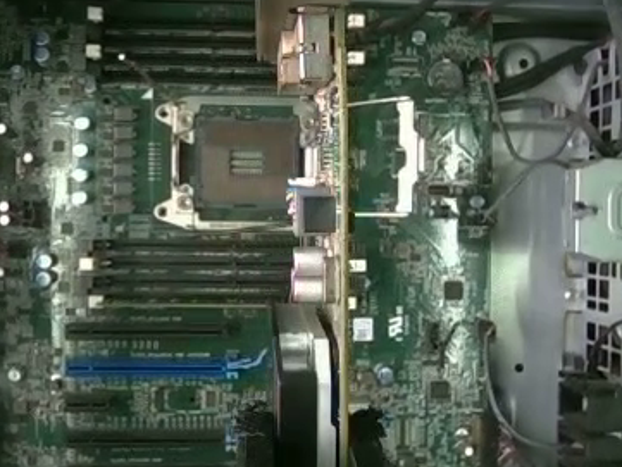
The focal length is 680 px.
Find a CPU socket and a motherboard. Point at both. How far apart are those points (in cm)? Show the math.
CPU socket: pixel (240, 149), depth ≈ 38.7 cm
Motherboard: pixel (166, 195), depth ≈ 38.5 cm
Gap across the image ≈ 5.0 cm
Depth gap = 38.7 - 38.5 = 0.2 cm
Distance = √(gap across the image² + depth gap²) = √(5.0² + 0.2²) = 5.0 cm
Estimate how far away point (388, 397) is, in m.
0.395
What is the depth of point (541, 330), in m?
0.415
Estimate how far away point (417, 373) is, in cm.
39.6
